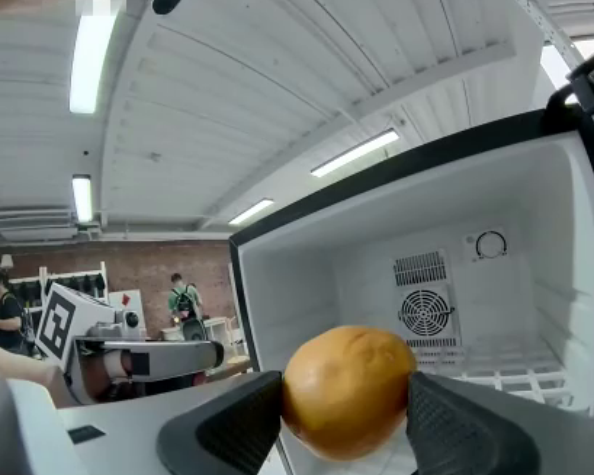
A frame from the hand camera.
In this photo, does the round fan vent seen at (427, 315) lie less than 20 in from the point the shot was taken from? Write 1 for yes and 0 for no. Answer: 1
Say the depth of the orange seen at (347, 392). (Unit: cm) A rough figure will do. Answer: I'd say 7 cm.
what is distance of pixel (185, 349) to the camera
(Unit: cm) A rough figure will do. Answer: 17 cm.
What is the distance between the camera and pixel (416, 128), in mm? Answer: 2525 mm or so.
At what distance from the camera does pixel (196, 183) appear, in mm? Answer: Somewhere near 3332 mm.
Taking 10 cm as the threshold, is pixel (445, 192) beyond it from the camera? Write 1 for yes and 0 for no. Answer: 1
